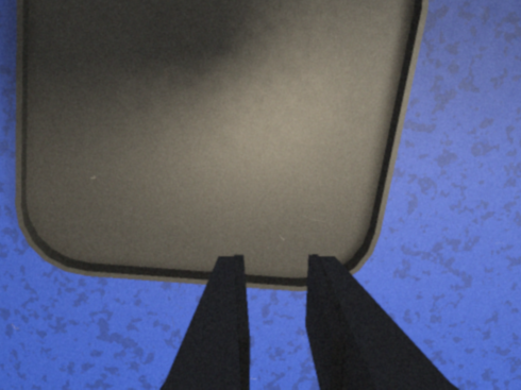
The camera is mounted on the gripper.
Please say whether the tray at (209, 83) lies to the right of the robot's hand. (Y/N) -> N
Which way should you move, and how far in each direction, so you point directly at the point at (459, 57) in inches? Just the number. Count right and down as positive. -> (3.5, -0.9)
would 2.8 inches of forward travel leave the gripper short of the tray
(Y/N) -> Y
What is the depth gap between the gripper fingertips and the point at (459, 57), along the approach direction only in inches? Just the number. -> 5.4
